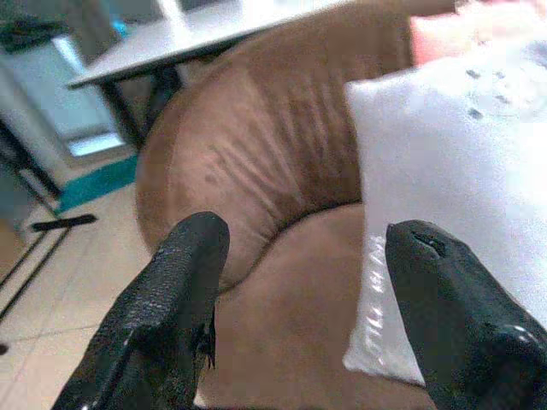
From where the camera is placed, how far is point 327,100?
2.175 feet

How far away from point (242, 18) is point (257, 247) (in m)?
0.606

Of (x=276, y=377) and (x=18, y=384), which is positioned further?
(x=18, y=384)

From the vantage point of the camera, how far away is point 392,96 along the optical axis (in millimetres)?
435

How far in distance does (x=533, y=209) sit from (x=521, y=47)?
7.58 inches

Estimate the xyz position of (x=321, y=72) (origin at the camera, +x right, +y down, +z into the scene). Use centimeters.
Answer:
(8.1, -24.8, 65.6)

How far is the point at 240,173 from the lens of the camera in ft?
2.107

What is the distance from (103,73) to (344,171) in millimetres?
608

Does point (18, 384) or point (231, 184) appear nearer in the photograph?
point (231, 184)

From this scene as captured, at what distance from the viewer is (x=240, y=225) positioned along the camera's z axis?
0.644m

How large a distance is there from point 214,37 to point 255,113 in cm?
27.8

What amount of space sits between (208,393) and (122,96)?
2.587ft

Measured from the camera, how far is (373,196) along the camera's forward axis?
45.1 cm

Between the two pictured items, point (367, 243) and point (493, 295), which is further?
point (367, 243)

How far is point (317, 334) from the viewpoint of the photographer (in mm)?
517

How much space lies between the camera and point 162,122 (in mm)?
633

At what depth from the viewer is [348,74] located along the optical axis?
653mm

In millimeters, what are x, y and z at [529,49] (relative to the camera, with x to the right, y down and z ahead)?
(275, -169, 384)

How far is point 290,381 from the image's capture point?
0.484 meters

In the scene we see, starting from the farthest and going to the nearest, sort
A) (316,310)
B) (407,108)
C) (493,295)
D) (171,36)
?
(171,36)
(316,310)
(407,108)
(493,295)

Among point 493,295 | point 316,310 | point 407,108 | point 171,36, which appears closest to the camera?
point 493,295

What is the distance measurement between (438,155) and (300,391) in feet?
1.156

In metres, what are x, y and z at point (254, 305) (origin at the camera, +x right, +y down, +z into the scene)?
(-0.042, 0.175, 0.599)
